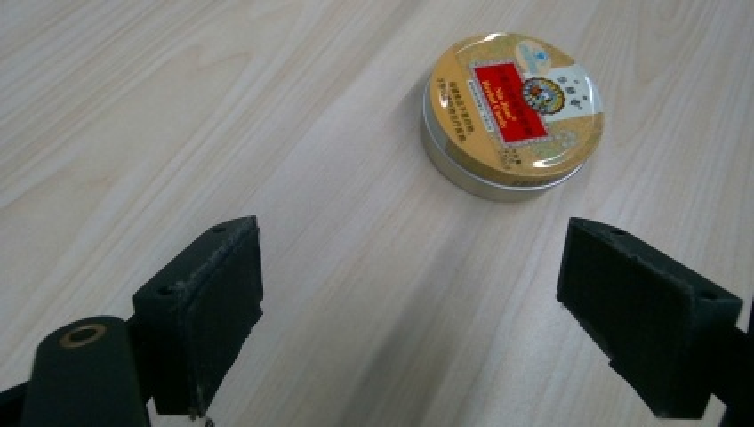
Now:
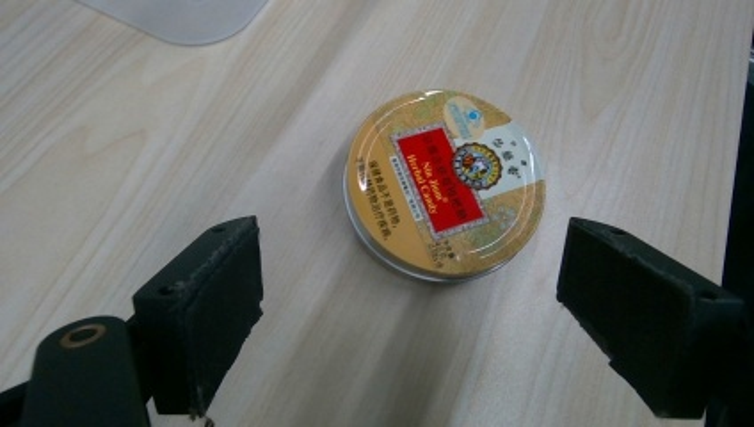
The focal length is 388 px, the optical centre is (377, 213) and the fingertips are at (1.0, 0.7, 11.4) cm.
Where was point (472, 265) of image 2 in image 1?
[536, 172]
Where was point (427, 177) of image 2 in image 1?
[499, 99]
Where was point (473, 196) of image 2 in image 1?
[539, 118]
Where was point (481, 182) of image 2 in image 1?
[546, 108]
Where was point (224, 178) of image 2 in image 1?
[315, 96]
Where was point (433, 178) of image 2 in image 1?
[504, 101]
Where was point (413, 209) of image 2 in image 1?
[486, 122]
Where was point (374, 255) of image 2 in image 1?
[444, 165]
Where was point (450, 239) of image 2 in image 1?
[518, 149]
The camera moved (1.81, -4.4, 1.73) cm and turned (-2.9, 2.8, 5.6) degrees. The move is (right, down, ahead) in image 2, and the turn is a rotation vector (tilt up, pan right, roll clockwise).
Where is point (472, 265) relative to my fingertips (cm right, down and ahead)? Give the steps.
Same point in image 1: (536, 172)
Lens distortion: small
Without the rotation = (536, 172) rotated by (2.9, -2.8, -5.6) degrees = (510, 139)
Parallax in y = 139 - 265 = -126 px
Pixels from centre = 139 - 213 = -74 px
Depth = (focal length * move down - pixels from centre * move ahead) / parallax = (388 * (-4.4) - (-74) * 1.73) / (-126) = (-1707.2 - (-128.02)) / (-126) = -1579.18 / (-126) = 12.5 cm
Right of the camera = (x - centre x) * depth / focal length = (472 - 377) * 12.5 / 388 = 3.1 cm
Down from the camera = (y - centre y) * depth / focal length = (265 - 213) * 12.5 / 388 = 1.7 cm
From the fingertips = (right, down, depth) - fingertips = (3.1, 1.7, 12.5) - (1.0, 0.7, 11.4) = (2.1, 1.0, 1.1) cm
Would closing now pinch that exact spot? maybe
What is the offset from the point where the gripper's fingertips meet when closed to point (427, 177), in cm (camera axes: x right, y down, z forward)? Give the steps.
Same point in image 1: (499, 99)
Lens distortion: small
Without the rotation = (499, 99) rotated by (2.9, -2.8, -5.6) degrees = (468, 68)
Parallax in y = 68 - 177 = -109 px
Pixels from centre = 68 - 213 = -145 px
Depth = (focal length * move down - pixels from centre * move ahead) / parallax = (388 * (-4.4) - (-145) * 1.73) / (-109) = (-1707.2 - (-250.85)) / (-109) = -1456.35 / (-109) = 13.4 cm
Right of the camera = (x - centre x) * depth / focal length = (427 - 377) * 13.4 / 388 = 1.7 cm
Down from the camera = (y - centre y) * depth / focal length = (177 - 213) * 13.4 / 388 = -1.2 cm
From the fingertips = (right, down, depth) - fingertips = (1.7, -1.2, 13.4) - (1.0, 0.7, 11.4) = (0.7, -1.9, 2.0) cm
Would closing now pinch that exact spot? no
